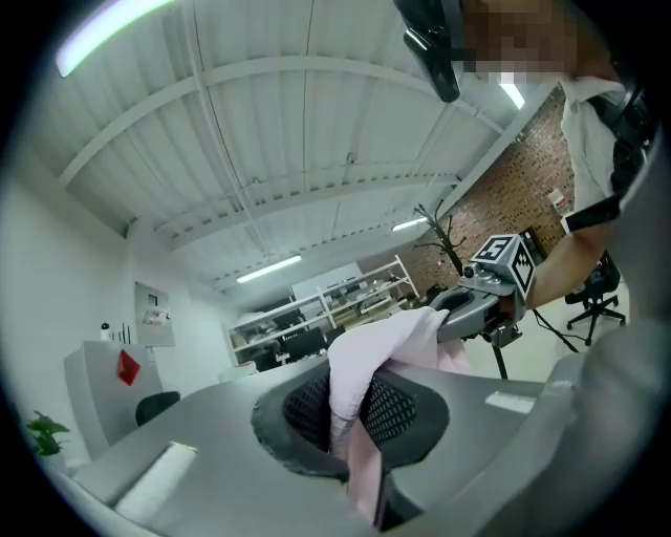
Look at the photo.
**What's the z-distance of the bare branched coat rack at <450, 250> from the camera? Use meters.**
0.923 meters

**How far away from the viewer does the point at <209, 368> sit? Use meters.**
1.510 meters

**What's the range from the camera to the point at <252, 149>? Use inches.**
45.4 inches

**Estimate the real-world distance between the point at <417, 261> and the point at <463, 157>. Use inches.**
137.0 inches

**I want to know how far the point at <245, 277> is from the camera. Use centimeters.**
243.5 centimeters

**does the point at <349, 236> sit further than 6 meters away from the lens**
Nope

